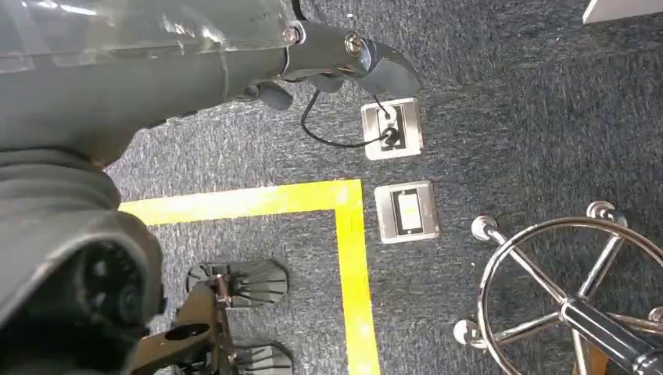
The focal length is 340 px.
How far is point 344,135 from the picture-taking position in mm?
728

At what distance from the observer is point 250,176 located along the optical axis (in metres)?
0.761

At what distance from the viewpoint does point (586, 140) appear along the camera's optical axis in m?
0.649

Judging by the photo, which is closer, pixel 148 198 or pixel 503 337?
pixel 503 337

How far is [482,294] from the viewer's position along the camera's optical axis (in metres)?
0.582

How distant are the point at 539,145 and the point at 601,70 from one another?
0.182 meters

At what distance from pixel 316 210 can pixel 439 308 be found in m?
0.330

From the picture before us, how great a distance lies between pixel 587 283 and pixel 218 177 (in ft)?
2.469

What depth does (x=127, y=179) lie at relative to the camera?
2.652ft

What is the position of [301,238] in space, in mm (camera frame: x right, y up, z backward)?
(-84, -100, -743)

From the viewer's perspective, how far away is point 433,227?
2.294 ft

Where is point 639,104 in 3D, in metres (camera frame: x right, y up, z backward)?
(0.568, 0.169, -0.633)

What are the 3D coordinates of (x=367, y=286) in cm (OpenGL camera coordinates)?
(6.0, -20.0, -72.2)

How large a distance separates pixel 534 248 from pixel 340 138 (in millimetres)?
451

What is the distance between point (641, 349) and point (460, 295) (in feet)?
0.958

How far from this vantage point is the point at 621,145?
638 mm

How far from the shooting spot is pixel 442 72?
27.31 inches

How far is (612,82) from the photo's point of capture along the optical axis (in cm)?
64.2

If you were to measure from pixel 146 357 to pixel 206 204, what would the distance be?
49.0cm
